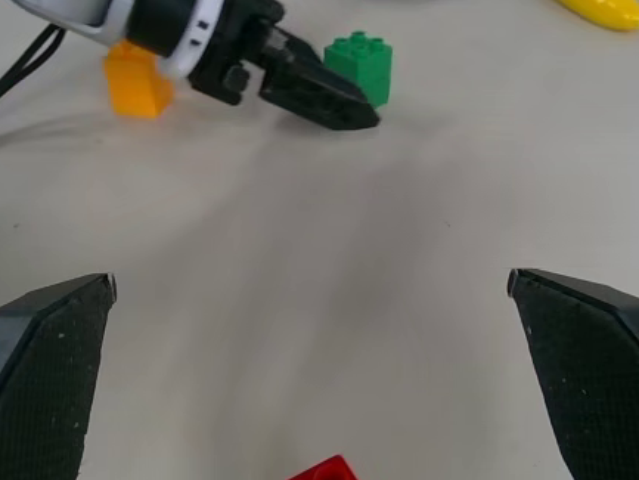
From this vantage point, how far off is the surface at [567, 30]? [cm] Approximately 49.2 cm.
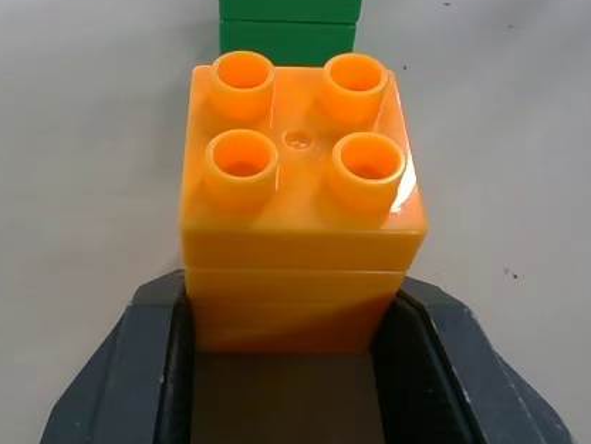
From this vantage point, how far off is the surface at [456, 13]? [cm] Approximately 17.1 cm.
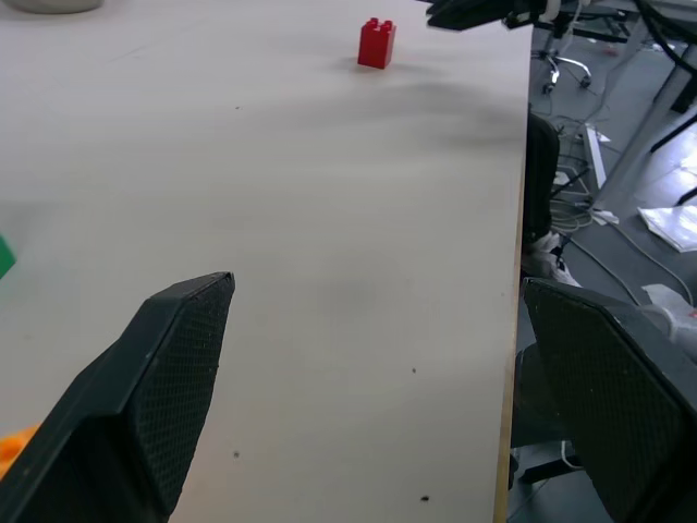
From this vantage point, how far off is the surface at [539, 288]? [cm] Approximately 9.6 cm.
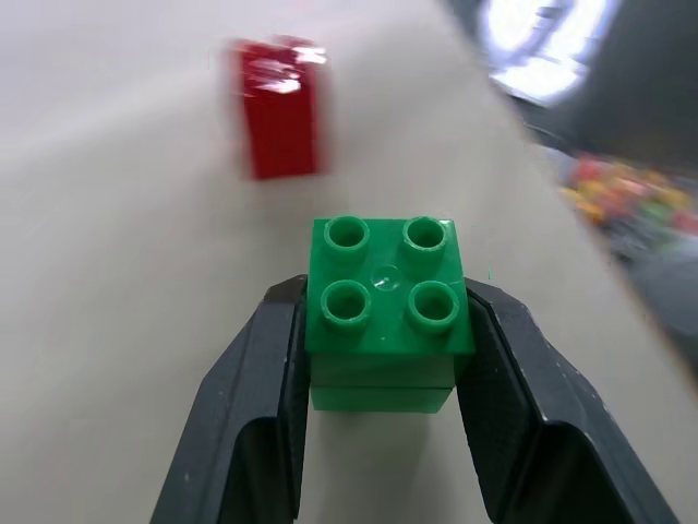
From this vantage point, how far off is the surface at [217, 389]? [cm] Approximately 6.2 cm.
